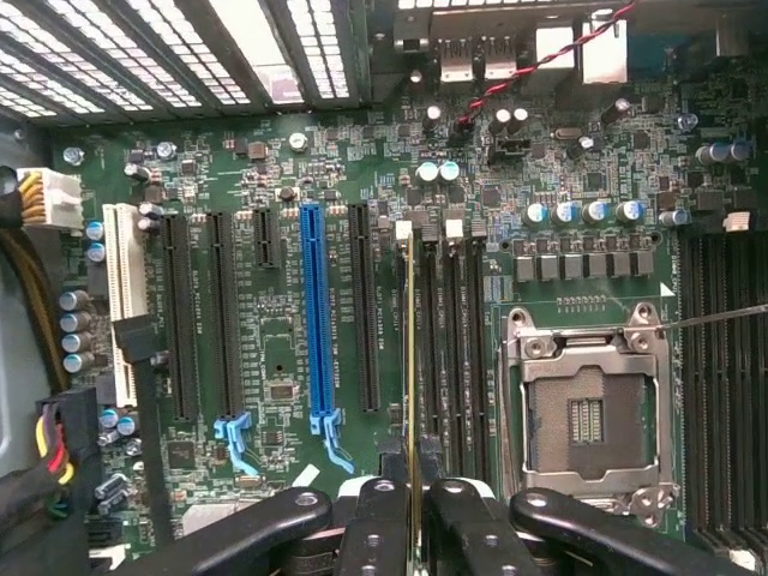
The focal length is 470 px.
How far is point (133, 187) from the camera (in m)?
0.208
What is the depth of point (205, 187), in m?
0.209
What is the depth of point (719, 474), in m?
0.208
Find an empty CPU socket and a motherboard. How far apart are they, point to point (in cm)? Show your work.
Empty CPU socket: at (587, 415), depth ~ 20.8 cm
Motherboard: at (276, 180), depth ~ 20.9 cm
Gap across the image ~ 17.3 cm
Depth gap = 20.9 - 20.8 = 0.1 cm
Distance = sqrt(gap across the image**2 + depth gap**2) = sqrt(17.3**2 + 0.1**2) = 17.3 cm
